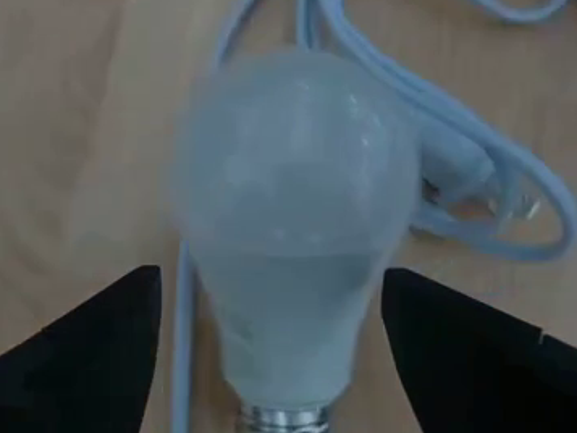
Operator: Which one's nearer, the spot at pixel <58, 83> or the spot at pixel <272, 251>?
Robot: the spot at pixel <272, 251>
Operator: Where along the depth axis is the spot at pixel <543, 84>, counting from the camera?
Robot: roughly 175 mm
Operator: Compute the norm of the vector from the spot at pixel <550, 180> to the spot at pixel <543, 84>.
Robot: roughly 41 mm
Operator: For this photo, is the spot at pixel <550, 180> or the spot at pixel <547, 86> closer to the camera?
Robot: the spot at pixel <550, 180>
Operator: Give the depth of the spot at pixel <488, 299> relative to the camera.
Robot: roughly 165 mm
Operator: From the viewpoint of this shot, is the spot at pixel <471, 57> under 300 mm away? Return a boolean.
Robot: true
